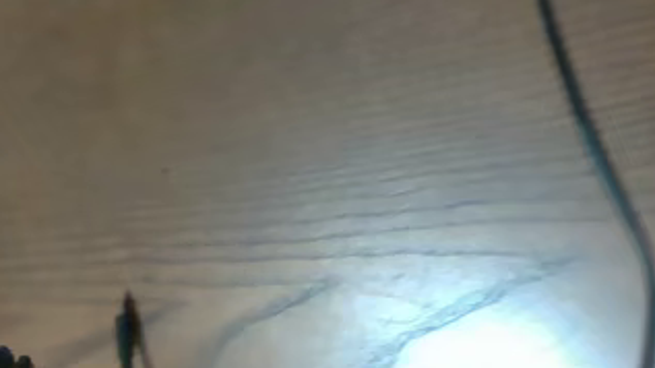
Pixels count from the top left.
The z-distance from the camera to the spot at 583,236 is 0.29 m.
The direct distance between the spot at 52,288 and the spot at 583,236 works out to 0.27 m.
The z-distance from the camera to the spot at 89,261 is 0.36 m.
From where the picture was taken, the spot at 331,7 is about 0.29 m away.
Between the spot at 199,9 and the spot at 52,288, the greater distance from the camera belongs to the spot at 52,288.
